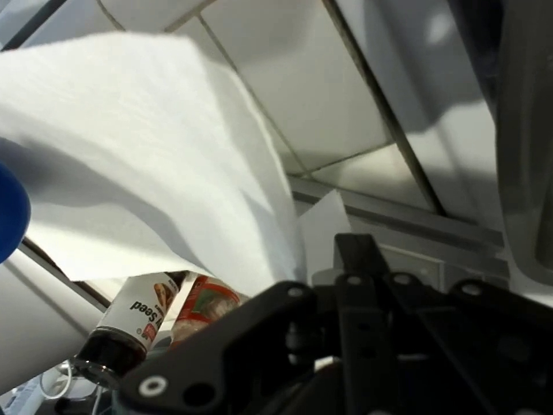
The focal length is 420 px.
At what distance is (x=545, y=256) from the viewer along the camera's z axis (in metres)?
0.186

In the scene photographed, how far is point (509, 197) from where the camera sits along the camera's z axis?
167mm

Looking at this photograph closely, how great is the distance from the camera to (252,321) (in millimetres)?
106

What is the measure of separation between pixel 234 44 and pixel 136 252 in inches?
5.72

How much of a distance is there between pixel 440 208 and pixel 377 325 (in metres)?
0.194

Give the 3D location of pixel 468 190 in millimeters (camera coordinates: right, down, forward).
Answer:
(116, -10, 255)

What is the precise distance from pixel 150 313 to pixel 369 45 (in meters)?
0.249

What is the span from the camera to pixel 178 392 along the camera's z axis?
84 mm

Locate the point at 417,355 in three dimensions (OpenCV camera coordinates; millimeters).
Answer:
(34, 35, 100)

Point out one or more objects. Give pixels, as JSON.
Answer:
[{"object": "white paper", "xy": [140, 144]}]

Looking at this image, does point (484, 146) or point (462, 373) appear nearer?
point (462, 373)

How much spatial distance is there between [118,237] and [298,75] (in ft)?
0.502

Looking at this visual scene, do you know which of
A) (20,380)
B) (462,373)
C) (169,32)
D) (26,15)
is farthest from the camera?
(20,380)

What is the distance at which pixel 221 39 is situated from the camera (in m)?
0.227

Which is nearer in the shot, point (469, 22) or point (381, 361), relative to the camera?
point (381, 361)

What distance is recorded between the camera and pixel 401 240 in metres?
0.242

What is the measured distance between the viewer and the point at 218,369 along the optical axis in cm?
9.1

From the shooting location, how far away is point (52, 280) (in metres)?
0.429
